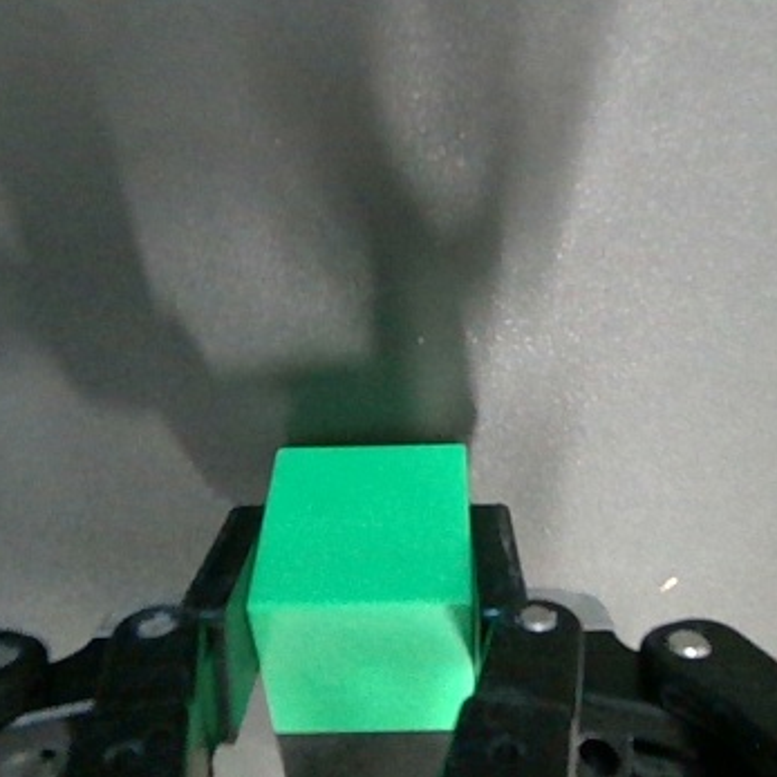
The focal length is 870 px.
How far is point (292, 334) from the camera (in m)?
0.145
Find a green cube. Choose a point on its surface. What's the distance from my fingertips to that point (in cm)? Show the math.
Where the fingertips would meet: pixel (371, 593), depth ≈ 16.4 cm
Green cube: pixel (361, 592), depth ≈ 13.1 cm
Ahead = object depth − fingertip depth = 13.1 − 16.4 = -3.3 cm
Right of the fingertips ≈ 0.1 cm
Down from the fingertips ≈ -1.3 cm
Straight-line distance = √(ahead² + right² + down²) = √((-3.3)² + 0.1² + (-1.3)²) = 3.5 cm
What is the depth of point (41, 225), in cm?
13.0
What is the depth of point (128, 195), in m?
0.128
